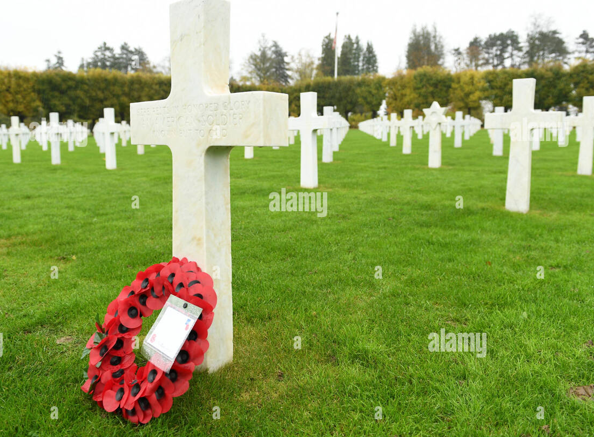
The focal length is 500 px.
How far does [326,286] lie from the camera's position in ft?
15.7

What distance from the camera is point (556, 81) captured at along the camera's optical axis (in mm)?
39196

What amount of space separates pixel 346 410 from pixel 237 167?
12565 millimetres

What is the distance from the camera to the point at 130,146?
2584cm

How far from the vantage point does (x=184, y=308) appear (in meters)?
2.81

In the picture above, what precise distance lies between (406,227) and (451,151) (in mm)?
14649

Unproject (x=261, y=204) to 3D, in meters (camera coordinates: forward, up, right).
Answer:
(8.95, 0.24, -0.63)

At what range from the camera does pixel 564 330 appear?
370cm

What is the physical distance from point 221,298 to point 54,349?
52.0 inches

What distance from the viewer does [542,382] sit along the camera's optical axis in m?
2.97

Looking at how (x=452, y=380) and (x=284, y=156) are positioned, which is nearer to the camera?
(x=452, y=380)

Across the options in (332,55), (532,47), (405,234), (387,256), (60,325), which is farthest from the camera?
(332,55)

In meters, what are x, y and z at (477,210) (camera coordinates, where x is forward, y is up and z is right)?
(8.36, 0.13, 3.00)

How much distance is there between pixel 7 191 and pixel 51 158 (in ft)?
26.5

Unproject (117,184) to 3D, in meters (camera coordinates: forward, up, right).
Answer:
(11.86, 0.80, -4.23)

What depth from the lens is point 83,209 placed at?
882cm

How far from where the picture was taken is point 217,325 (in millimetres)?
3215

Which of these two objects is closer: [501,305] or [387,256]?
[501,305]

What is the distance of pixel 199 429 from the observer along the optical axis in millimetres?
2598

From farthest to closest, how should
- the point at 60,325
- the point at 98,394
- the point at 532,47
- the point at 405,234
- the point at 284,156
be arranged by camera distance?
the point at 532,47, the point at 284,156, the point at 405,234, the point at 60,325, the point at 98,394

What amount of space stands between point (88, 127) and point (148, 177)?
104 feet

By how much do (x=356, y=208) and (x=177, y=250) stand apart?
5.46m

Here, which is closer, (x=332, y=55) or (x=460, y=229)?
(x=460, y=229)
